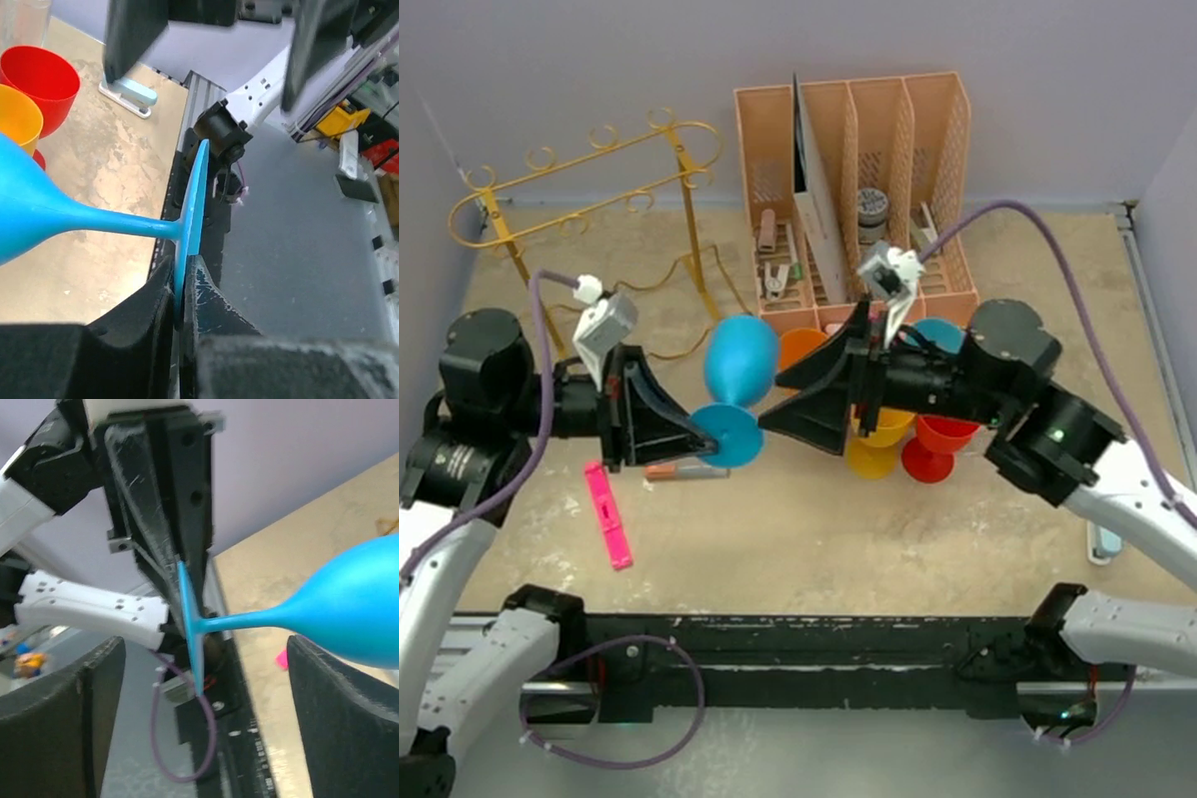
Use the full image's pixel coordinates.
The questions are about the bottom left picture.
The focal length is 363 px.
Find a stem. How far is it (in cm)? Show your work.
Location: (241, 619)
Endpoints: (201, 627), (278, 616)
Apparent size = √((278 - 201)² + (627 - 616)²) = 78 px
Real size ≈ 4.3 cm
Distance = focal length × real size / apparent size = 363 × 4.3 / 78 = 20.0 cm
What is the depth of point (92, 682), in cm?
10.7
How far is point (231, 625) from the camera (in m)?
0.204
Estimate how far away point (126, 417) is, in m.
0.201
